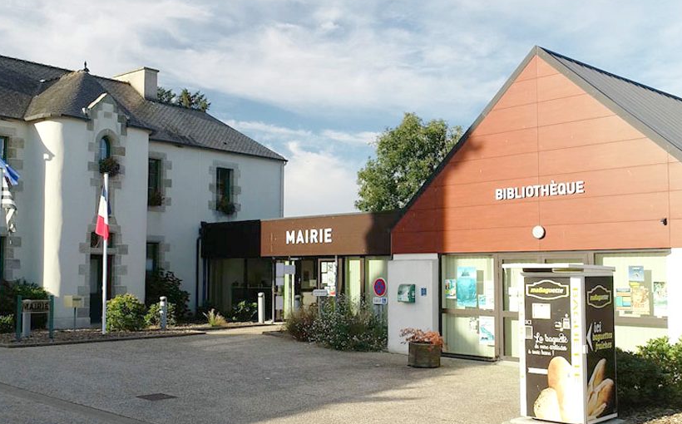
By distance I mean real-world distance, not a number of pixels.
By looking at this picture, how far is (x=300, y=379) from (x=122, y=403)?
3261 mm

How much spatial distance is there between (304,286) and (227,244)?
4182 mm

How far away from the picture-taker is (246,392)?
11.3m

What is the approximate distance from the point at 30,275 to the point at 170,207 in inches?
216

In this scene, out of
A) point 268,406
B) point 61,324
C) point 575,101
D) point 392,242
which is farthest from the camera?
point 61,324

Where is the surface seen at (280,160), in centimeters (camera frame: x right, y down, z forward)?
(-235, -200, 2989)

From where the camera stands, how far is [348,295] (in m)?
20.0

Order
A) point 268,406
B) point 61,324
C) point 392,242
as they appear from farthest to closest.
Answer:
point 61,324 → point 392,242 → point 268,406

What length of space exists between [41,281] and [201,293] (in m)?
6.18

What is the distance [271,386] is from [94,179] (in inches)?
482

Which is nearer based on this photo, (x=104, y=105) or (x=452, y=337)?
(x=452, y=337)

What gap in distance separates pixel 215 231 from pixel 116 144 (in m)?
4.76

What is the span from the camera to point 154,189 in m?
25.2

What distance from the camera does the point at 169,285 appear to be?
24147mm

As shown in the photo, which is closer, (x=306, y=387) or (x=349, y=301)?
(x=306, y=387)

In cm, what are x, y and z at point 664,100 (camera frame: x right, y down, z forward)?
(664, -230, 1579)

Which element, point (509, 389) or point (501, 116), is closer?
point (509, 389)

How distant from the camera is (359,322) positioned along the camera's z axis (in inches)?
668

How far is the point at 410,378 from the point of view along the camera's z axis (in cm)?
1282

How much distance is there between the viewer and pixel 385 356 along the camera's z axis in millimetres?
15793

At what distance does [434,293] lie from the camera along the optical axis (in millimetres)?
15297

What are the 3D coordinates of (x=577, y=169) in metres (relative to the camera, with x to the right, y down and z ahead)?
(4.11, -0.74, 13.35)

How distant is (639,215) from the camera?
12.5 metres
